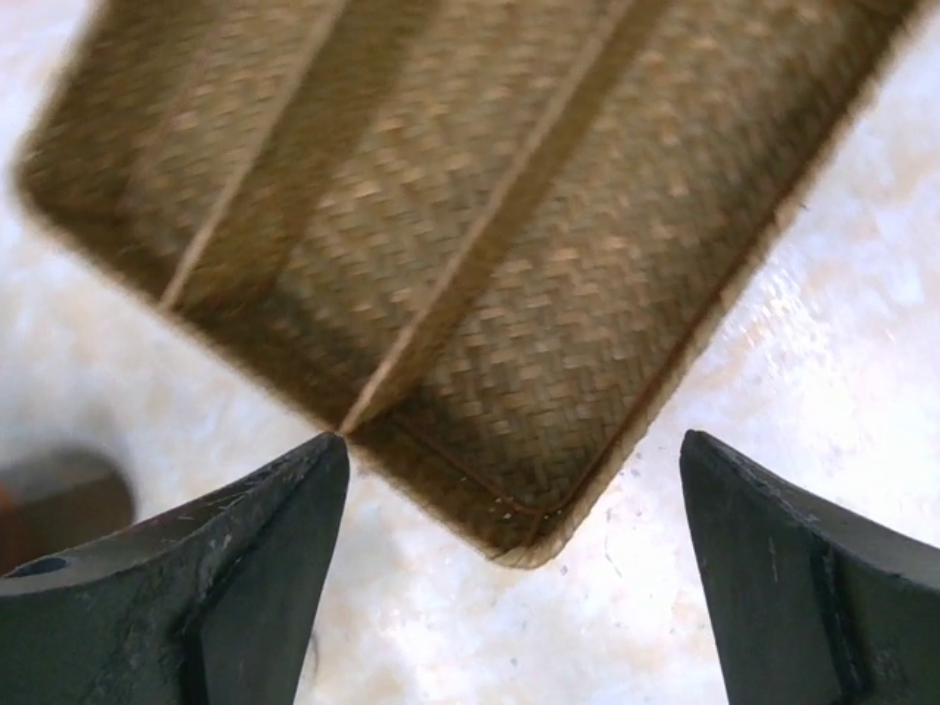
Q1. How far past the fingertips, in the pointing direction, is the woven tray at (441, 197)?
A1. 15.3 centimetres.

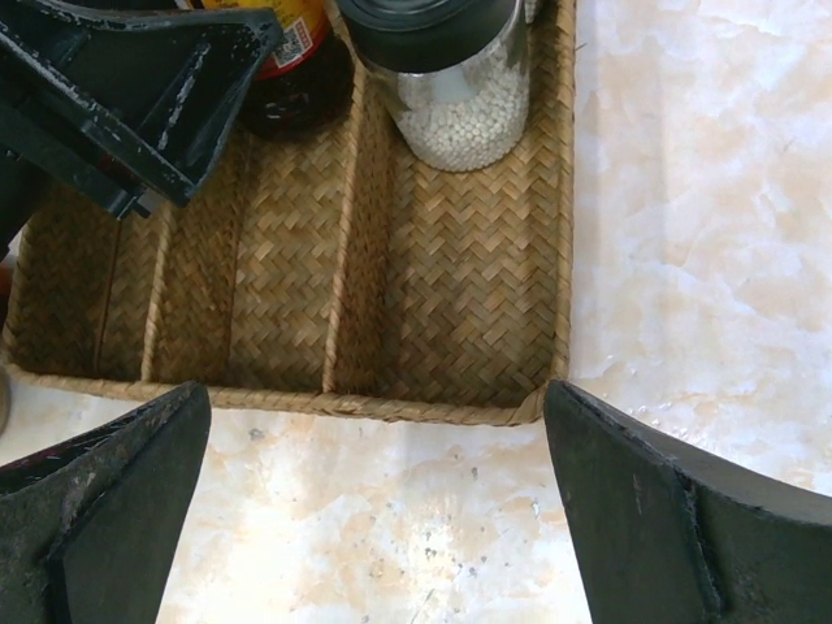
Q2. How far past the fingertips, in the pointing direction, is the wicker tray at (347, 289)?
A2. 7.7 centimetres.

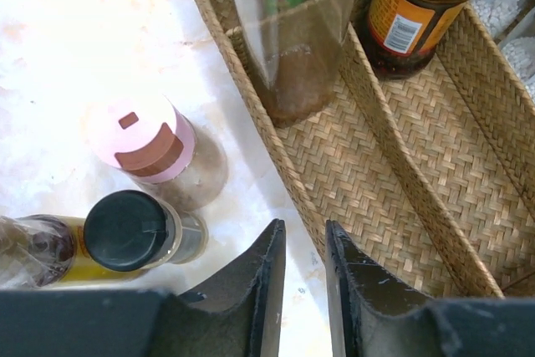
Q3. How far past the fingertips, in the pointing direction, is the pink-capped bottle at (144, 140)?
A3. 5.4 centimetres.

